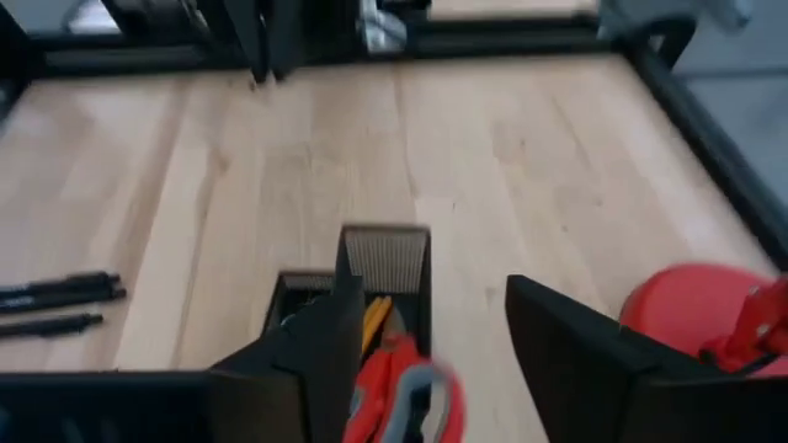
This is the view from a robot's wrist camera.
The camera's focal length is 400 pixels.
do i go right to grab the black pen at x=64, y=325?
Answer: No
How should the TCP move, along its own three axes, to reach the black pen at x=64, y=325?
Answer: Left: 10.1 inches, then down: 4.6 inches, then forward: 5.9 inches
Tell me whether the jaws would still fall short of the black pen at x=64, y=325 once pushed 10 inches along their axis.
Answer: No
